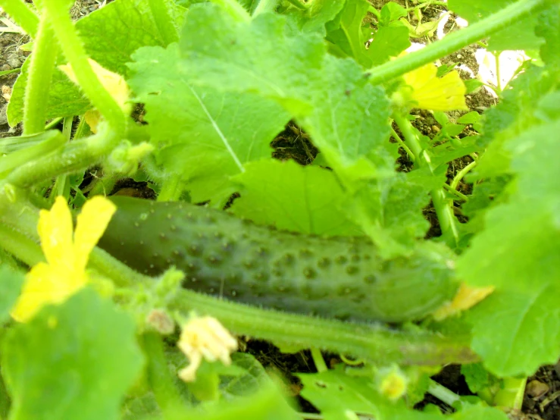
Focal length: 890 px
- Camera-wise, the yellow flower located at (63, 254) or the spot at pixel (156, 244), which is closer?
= yellow flower located at (63, 254)
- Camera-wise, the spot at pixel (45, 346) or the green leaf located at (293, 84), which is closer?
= spot at pixel (45, 346)
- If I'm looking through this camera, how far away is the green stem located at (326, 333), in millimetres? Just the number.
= 399
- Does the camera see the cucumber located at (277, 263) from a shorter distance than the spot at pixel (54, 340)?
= No.
